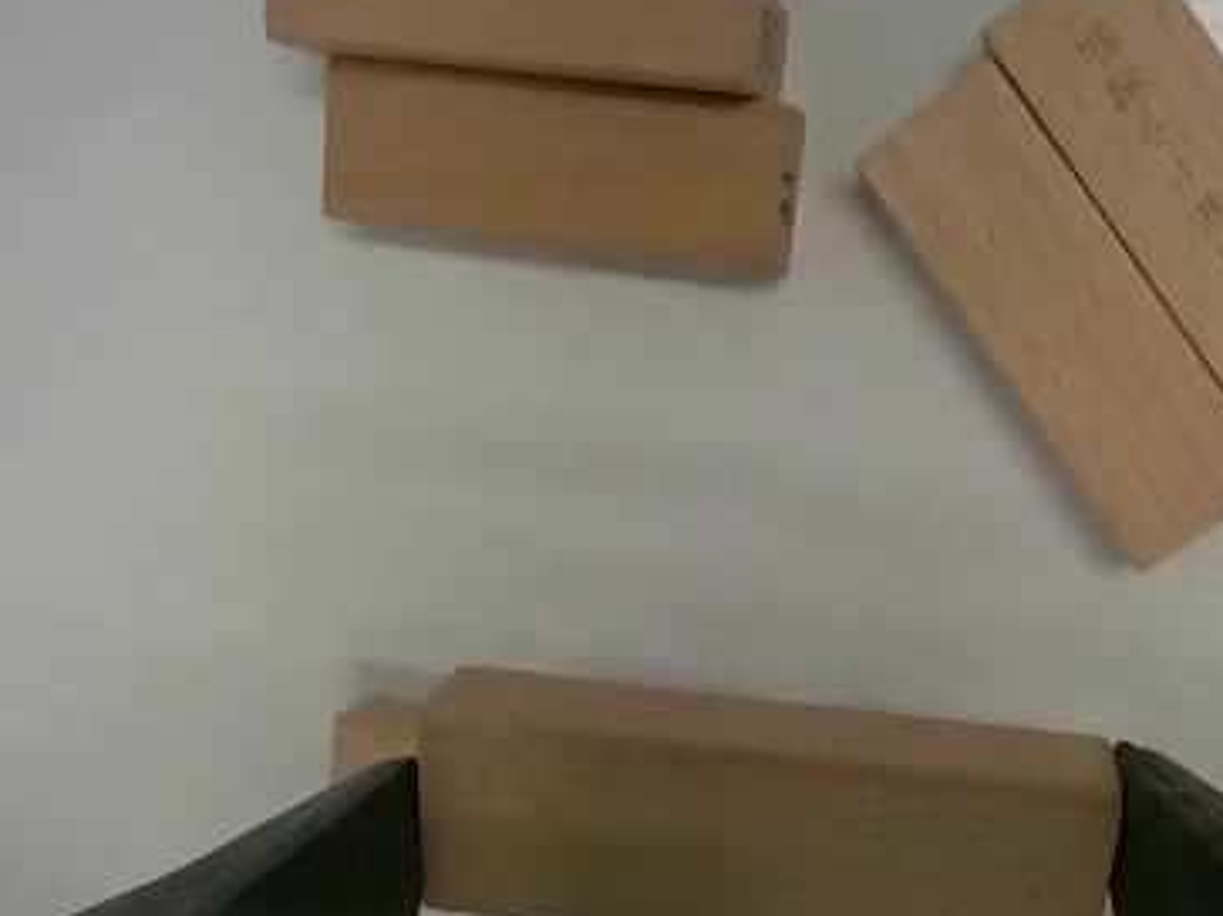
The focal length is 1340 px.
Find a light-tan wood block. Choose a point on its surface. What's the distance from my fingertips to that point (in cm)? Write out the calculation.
Where the fingertips would meet: pixel (765, 785), depth ≈ 14.9 cm
Light-tan wood block: pixel (675, 180), depth ≈ 20.1 cm
Forward = object depth - fingertip depth = 20.1 - 14.9 = 5.2 cm
Right of the fingertips ≈ -1.5 cm
Down from the fingertips ≈ -8.5 cm
Distance = √(forward² + right² + down²) = √(5.2² + (-1.5)² + (-8.5)²) = 10.1 cm
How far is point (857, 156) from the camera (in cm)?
20.8
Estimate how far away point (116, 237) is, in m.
0.237
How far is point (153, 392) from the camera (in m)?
0.242
